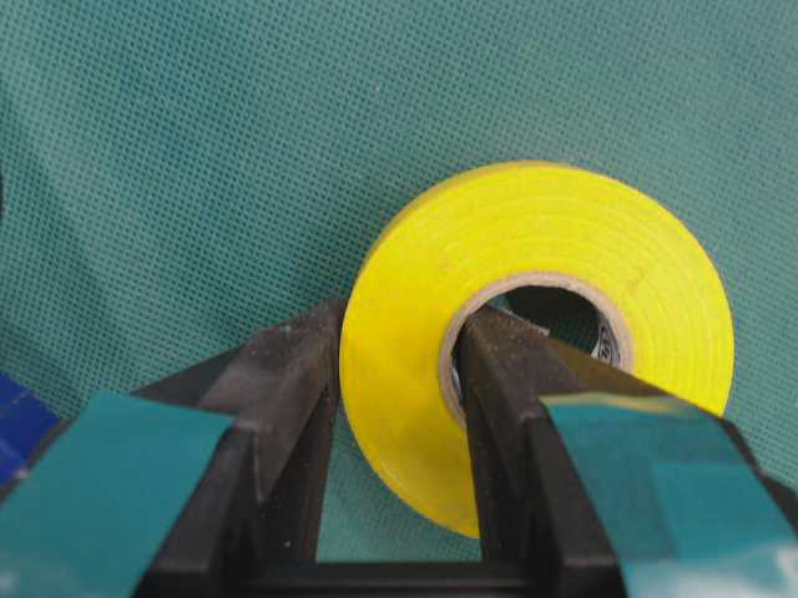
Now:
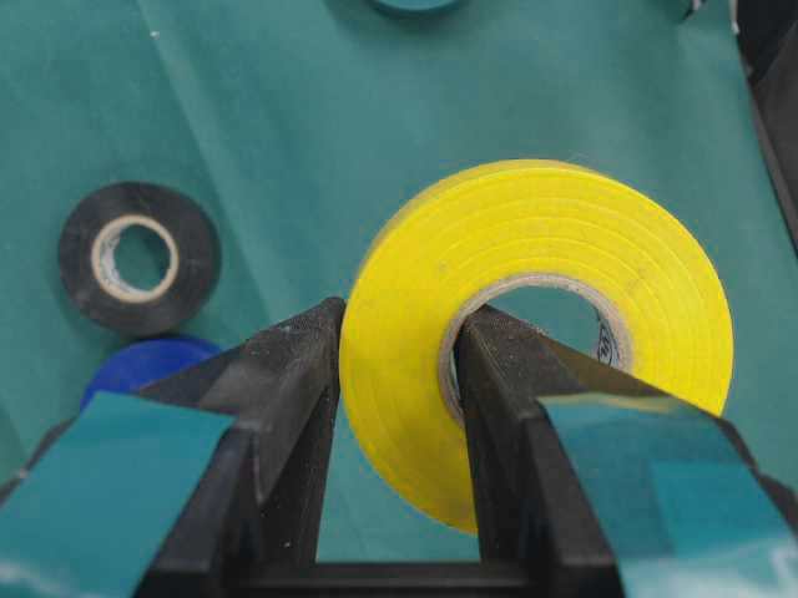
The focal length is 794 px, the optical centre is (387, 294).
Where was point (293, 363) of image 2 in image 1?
on the gripper
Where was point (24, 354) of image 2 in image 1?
out of view
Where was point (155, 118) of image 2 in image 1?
out of view
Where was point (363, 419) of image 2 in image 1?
moved
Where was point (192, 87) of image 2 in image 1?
out of view
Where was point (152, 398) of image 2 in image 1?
on the gripper
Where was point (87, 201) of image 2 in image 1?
out of view
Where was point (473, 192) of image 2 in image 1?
moved
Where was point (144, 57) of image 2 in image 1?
out of view
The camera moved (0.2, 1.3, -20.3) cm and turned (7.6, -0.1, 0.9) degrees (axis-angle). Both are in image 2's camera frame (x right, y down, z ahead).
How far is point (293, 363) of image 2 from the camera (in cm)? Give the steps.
In image 1: it moves with the camera, so can't triangulate
Depth by eye ≈ 11.6 cm
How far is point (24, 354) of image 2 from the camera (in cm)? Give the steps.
In image 1: out of view, so can't triangulate
Depth by eye ≈ 37.0 cm
